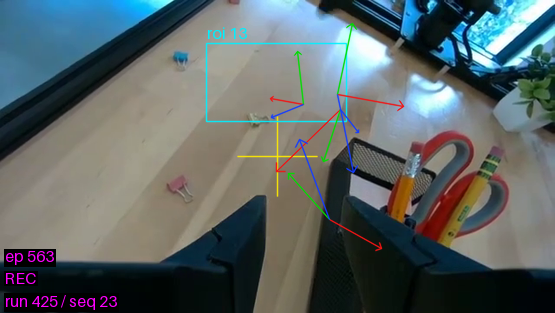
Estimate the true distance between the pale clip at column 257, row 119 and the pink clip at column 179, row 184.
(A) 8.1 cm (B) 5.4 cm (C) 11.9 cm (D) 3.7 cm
(C) 11.9 cm
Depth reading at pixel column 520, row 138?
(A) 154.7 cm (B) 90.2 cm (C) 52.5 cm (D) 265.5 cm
(C) 52.5 cm
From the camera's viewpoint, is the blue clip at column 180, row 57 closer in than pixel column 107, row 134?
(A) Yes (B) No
(B) No
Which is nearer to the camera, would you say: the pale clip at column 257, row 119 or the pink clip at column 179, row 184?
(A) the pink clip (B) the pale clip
(A) the pink clip
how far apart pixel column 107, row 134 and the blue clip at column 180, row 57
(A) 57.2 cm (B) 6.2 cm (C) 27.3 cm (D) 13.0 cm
(D) 13.0 cm
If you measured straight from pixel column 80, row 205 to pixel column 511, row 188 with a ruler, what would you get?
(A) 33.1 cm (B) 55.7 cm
(B) 55.7 cm
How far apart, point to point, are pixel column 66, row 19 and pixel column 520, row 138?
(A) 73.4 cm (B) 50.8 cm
(A) 73.4 cm
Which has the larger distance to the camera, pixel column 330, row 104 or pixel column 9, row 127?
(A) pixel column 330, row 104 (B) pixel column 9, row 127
(A) pixel column 330, row 104
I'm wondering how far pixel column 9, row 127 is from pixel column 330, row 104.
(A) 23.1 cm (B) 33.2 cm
(B) 33.2 cm
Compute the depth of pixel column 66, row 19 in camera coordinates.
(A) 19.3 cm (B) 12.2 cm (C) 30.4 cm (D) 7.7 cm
(C) 30.4 cm
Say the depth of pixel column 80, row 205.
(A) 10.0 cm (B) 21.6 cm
(B) 21.6 cm
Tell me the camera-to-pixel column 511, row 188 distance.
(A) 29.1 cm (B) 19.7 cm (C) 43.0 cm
(C) 43.0 cm
